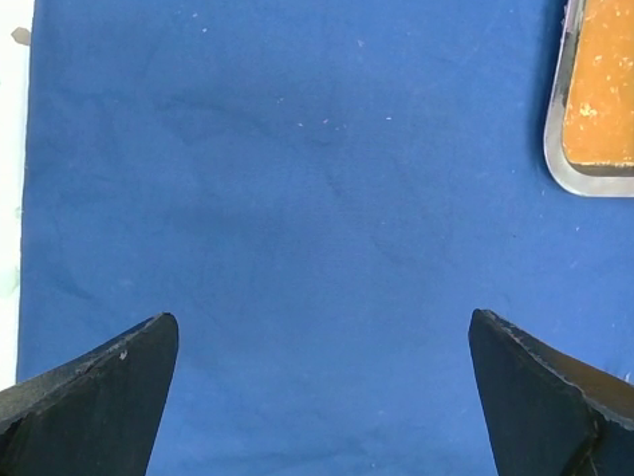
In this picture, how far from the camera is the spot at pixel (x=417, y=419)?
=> 0.305 metres
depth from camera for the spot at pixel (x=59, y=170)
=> 0.221 metres
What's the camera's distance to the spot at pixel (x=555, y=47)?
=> 0.260 metres
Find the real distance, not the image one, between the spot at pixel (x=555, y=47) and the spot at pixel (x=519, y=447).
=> 0.225 metres
